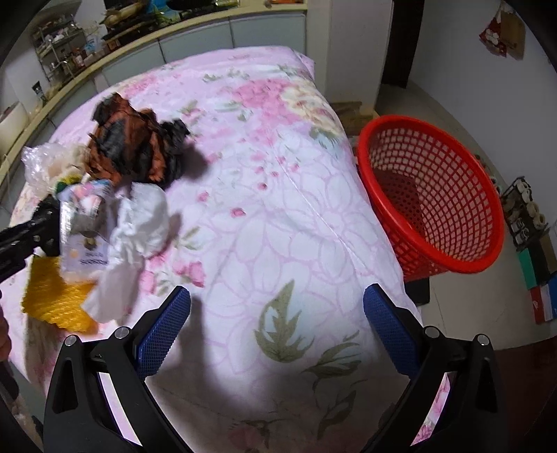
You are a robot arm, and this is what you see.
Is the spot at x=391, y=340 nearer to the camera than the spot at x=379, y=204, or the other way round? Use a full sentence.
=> In the depth comparison of the spot at x=379, y=204 and the spot at x=391, y=340, the closer one is the spot at x=391, y=340.
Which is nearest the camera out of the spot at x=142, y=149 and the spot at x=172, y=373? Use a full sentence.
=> Of the two, the spot at x=142, y=149 and the spot at x=172, y=373, the one nearest the camera is the spot at x=172, y=373.
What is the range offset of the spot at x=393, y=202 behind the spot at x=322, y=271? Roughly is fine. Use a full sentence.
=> The additional distance from the camera to the spot at x=393, y=202, beyond the spot at x=322, y=271, is 23 cm.
